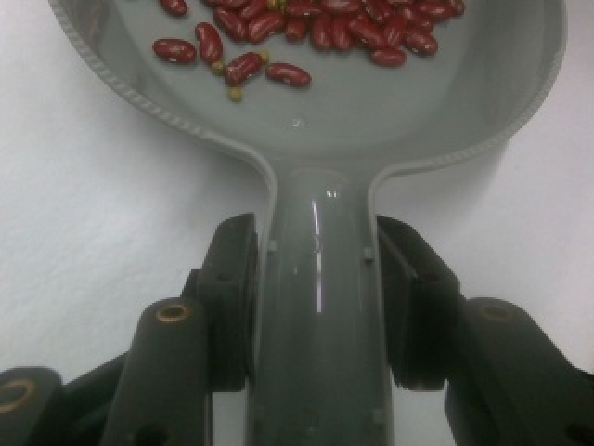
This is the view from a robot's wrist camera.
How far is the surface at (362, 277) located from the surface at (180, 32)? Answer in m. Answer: 0.136
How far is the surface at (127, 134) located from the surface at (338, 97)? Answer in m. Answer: 0.087
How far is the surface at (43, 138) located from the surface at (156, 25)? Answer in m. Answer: 0.065
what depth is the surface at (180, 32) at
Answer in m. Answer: 0.165
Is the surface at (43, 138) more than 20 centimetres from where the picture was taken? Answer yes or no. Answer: No.
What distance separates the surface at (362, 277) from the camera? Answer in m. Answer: 0.086
